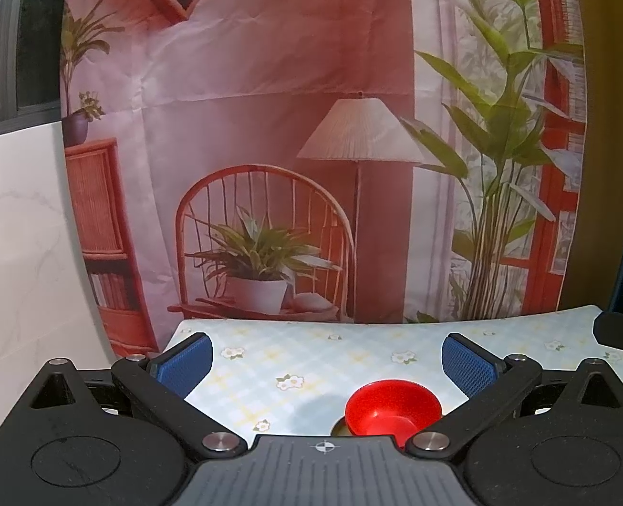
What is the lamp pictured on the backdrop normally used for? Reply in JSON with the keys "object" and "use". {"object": "lamp", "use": "lighting a room"}
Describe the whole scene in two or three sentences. A table covered with a pale, flower-patterned cloth holds a shiny red bowl, with a black two-fingered gripper in the foreground. Behind it hangs a creased backdrop printed with a pinkish room, showing a chair with a potted plant on it, a lamp, a cabinet and a tall leafy plant. A white marbled surface is on the left and a brownish strip is on the right.
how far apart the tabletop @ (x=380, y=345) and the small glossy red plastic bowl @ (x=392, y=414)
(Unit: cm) 16.5
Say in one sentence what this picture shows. A black gripper with blue pads reaches toward a red bowl on a table with a floral cloth, in front of a backdrop printed with a room scene.
